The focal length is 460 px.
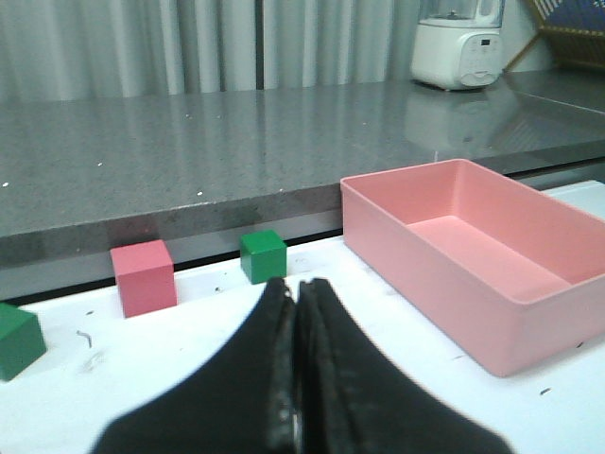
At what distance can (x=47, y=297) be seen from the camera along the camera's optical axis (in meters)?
0.566

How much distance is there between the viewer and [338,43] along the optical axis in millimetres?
1320

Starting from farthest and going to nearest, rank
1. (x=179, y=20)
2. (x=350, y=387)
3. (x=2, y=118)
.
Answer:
1. (x=179, y=20)
2. (x=2, y=118)
3. (x=350, y=387)

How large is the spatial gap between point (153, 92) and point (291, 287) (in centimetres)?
79.0

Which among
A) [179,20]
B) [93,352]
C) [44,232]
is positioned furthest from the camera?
[179,20]

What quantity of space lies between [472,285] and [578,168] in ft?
2.072

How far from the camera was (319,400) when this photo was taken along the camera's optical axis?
0.078m

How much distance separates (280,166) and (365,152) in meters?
0.165

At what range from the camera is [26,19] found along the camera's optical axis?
3.253 ft

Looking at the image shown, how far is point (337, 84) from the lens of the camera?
4.435ft

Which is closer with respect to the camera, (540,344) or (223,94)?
(540,344)

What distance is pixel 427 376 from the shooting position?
464 mm

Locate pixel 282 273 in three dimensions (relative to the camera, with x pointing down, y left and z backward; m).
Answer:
(0.089, 0.028, -0.605)

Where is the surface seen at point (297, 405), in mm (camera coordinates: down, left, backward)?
(46, 1, -108)

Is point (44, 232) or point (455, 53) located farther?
point (455, 53)

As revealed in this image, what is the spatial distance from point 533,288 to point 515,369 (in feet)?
0.580

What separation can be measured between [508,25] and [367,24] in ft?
1.897

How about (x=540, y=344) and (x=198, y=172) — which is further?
(x=198, y=172)

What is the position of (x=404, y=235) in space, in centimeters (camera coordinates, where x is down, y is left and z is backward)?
(3.5, -11.6, -53.5)

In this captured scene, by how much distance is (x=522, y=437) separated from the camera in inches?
16.12

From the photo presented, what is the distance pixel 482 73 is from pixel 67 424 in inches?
48.54

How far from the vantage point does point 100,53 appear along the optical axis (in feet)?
3.550

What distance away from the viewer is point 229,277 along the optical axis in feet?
2.004
